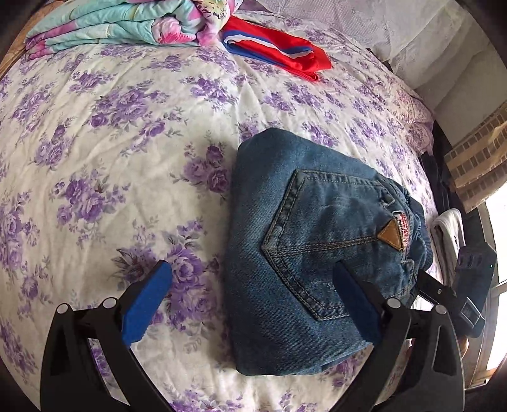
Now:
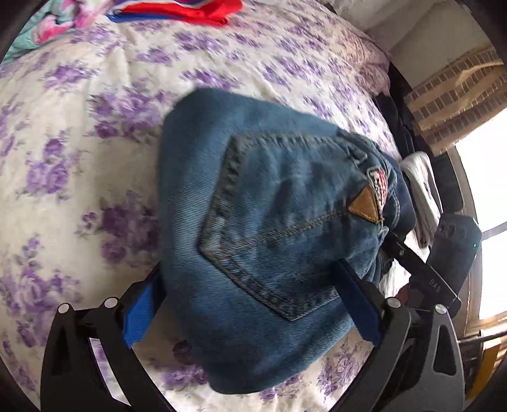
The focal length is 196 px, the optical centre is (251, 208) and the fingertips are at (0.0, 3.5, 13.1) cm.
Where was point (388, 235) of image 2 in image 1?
[418, 274]
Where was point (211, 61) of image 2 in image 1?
[315, 116]
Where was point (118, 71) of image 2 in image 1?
[253, 107]
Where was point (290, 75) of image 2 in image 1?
[365, 138]
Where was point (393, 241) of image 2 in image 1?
[421, 278]
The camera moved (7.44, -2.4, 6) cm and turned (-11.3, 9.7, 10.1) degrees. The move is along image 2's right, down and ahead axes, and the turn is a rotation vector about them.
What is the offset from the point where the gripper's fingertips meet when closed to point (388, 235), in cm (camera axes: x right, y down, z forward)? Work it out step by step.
Same point in image 1: (418, 274)
Lens distortion: too large to triangulate
Depth ≈ 15.8 cm
Right of the camera ≈ 13.5 cm
Down from the camera ≈ 2.7 cm
From the fingertips = (right, down, depth) − fingertips = (13.5, 2.7, 15.8) − (0.0, 3.5, 13.1) = (13.5, -0.8, 2.7) cm
Between the fingers? no
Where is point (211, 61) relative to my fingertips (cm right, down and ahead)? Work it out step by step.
Same point in image 1: (315, 116)
Lens distortion: too large to triangulate
Depth ≈ 17.9 cm
Right of the camera ≈ -4.8 cm
Down from the camera ≈ -17.3 cm
From the fingertips = (right, down, depth) − fingertips = (-4.8, -17.3, 17.9) − (0.0, 3.5, 13.1) = (-4.8, -20.8, 4.8) cm
Between the fingers? no
